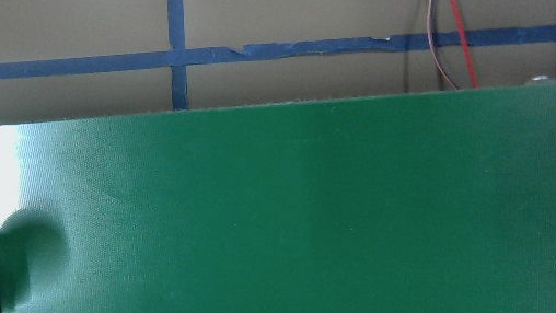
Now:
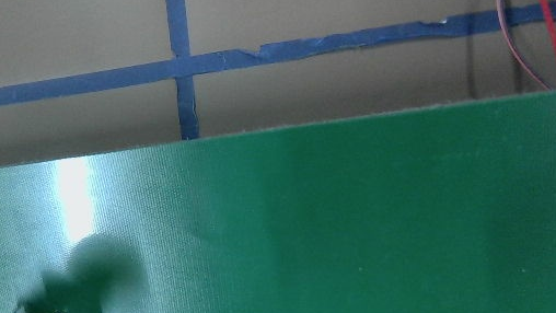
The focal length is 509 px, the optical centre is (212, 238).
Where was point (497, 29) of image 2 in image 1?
[427, 47]
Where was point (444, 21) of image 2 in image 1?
[388, 38]
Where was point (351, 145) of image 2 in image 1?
[318, 122]
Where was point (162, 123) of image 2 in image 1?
[155, 102]
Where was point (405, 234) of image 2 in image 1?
[355, 193]
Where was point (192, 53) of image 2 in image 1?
[186, 46]
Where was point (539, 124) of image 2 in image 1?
[453, 114]
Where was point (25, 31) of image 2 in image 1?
[41, 15]
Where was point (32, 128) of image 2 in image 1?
[40, 100]
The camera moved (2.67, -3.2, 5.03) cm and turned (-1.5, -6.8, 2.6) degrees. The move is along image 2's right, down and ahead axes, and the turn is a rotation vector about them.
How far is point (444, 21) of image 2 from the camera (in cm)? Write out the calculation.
Match in image 1: (388, 38)
Lens distortion: small
With the camera's turn undone = (388, 38) rotated by (1.5, 6.8, -2.6) degrees = (451, 2)
Disparity in y = 2 - 21 = -19 px
Pixels from centre = 2 - 238 = -236 px
Depth = (focal length * move down - pixels from centre * move ahead) / disparity = (509 * (-3.2) - (-236) * 5.03) / (-19) = (-1628.8 - (-1187.08)) / (-19) = -441.72 / (-19) = 23.2 cm
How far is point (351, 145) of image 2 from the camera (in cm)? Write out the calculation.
Match in image 1: (318, 122)
Lens distortion: small
With the camera's turn undone = (318, 122) rotated by (1.5, 6.8, -2.6) degrees = (378, 98)
Disparity in y = 98 - 145 = -47 px
Pixels from centre = 98 - 238 = -140 px
Depth = (focal length * move down - pixels from centre * move ahead) / disparity = (509 * (-3.2) - (-140) * 5.03) / (-47) = (-1628.8 - (-704.2)) / (-47) = -924.6 / (-47) = 19.7 cm
